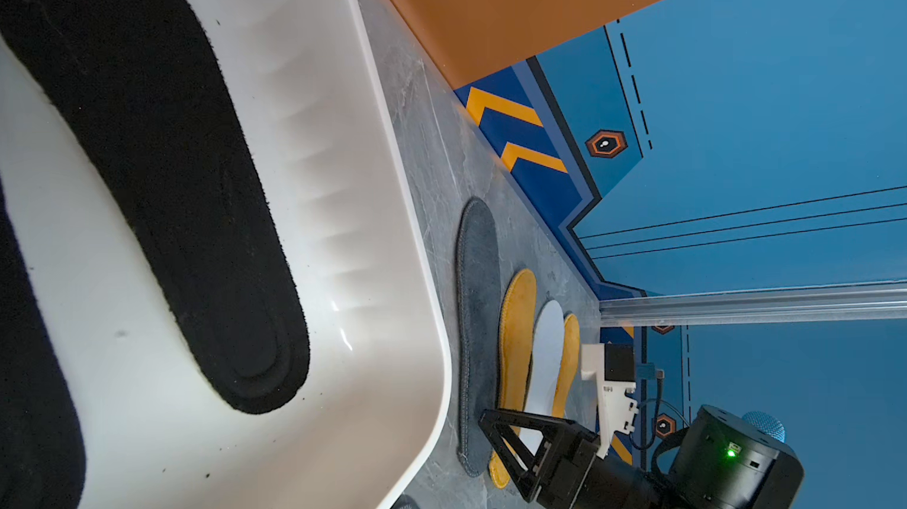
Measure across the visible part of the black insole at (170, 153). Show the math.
Actual size ≈ 6.8 cm
Endpoints: (110, 190), (236, 115)
Size in pixels = √((236 − 110)² + (190 − 115)²) = 147 px
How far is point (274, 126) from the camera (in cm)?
22.6
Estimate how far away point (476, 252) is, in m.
0.41
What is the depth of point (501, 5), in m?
0.34
